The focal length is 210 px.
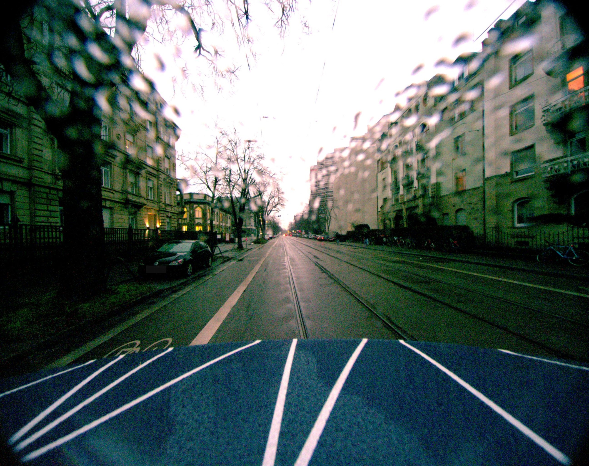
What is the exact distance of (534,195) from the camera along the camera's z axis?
563 inches

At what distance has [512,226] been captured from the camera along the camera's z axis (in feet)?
51.6

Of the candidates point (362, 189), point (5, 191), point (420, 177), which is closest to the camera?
point (5, 191)

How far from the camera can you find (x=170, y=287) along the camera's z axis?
716cm

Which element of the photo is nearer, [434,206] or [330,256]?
[330,256]

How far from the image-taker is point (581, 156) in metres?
11.0

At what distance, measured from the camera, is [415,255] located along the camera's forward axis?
1393cm

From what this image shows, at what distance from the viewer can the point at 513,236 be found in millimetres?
15591

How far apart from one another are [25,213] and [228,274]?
13.1 m

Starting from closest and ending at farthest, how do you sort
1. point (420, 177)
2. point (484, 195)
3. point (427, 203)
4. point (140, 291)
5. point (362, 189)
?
point (140, 291), point (484, 195), point (427, 203), point (420, 177), point (362, 189)

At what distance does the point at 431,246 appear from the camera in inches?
626

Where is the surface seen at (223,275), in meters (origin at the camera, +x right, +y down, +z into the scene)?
(-3.20, 1.77, 9.21)

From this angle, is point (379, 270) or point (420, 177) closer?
point (379, 270)

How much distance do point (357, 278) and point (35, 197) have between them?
60.8 feet

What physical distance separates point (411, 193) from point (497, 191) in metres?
11.3

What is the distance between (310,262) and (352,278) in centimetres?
469

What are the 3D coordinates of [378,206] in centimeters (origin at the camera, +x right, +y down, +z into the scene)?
(1501, -517, 3730)

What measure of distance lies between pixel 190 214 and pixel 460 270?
40.8 metres

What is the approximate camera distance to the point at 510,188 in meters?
15.8

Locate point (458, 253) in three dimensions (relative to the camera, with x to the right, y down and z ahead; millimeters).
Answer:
(10421, 1173, 13214)

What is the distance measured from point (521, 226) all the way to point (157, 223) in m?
34.1

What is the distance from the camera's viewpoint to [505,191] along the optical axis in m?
16.2

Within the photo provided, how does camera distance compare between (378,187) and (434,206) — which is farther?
(378,187)
